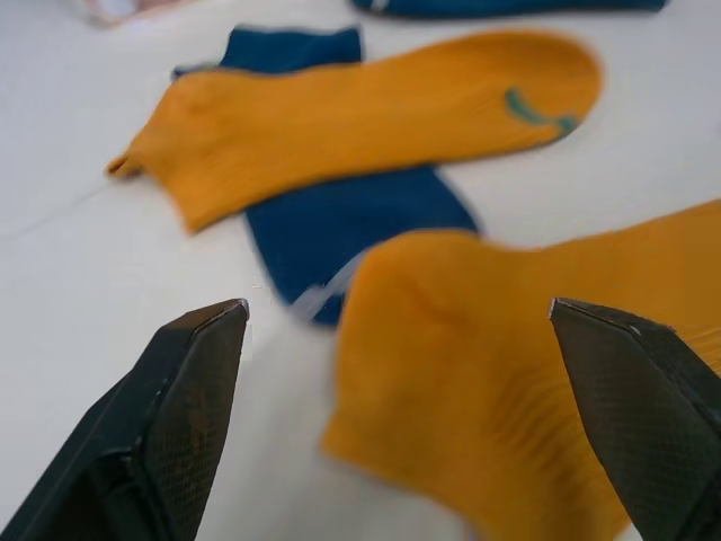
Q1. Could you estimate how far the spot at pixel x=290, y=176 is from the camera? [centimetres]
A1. It's roughly 19.4 cm from the lens.

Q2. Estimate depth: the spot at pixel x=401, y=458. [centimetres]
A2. Somewhere near 12.0 cm.

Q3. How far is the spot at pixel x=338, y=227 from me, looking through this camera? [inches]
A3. It's 6.8 in away.

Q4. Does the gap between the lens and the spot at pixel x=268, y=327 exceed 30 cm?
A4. no

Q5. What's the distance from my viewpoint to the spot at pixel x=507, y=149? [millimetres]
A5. Close to 198 mm.

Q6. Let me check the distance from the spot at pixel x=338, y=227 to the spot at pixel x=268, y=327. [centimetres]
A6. My estimate is 4.7 cm.

